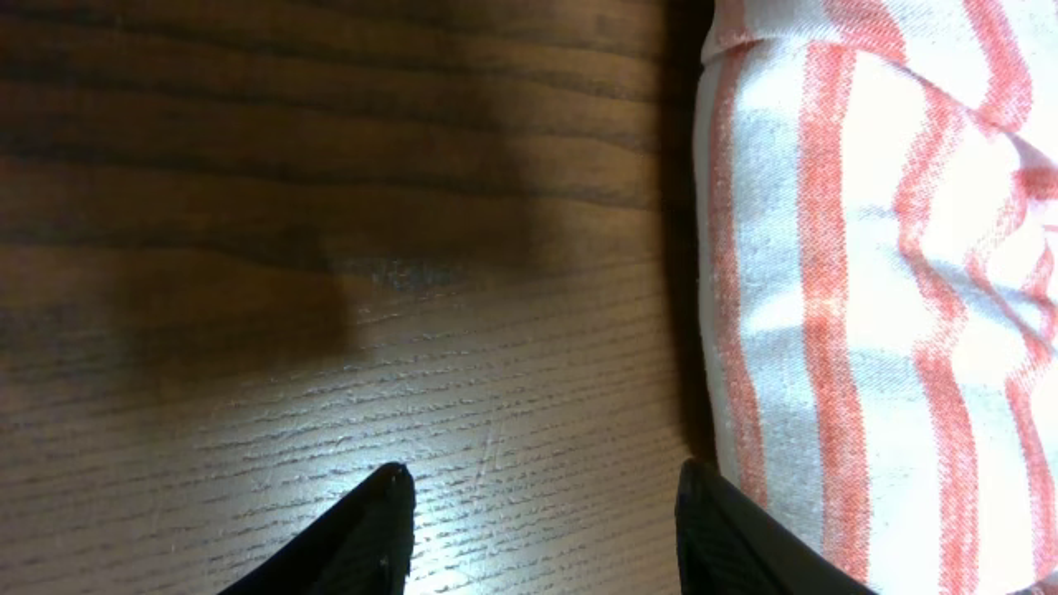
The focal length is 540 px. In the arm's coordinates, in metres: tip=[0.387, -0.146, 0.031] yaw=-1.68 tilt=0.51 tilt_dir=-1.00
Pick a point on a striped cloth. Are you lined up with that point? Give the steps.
Striped cloth: at (876, 129)
Going straight down, the gripper lands at: (463, 412)
Offset right in the picture ≈ 0.093 m
Offset up in the picture ≈ 0.070 m
Picture right, in the arm's axes = (cos(yaw), sin(yaw)) = (cos(-1.68), sin(-1.68)) = (-0.109, -0.994)
Picture up, in the arm's axes = (-sin(yaw), cos(yaw)) = (0.994, -0.109)
Move = offset right × picture right + offset up × picture up = 0.093 × (-0.109, -0.994) + 0.070 × (0.994, -0.109) = (0.059, -0.100) m
Goal = tip + move = (0.387, -0.146) + (0.059, -0.100) = (0.446, -0.246) m
Length of the move = √(0.059² + (-0.100)²) = 0.116 m
Lined up (within 0.02 m)? 0.116 ≥ 0.02, so no
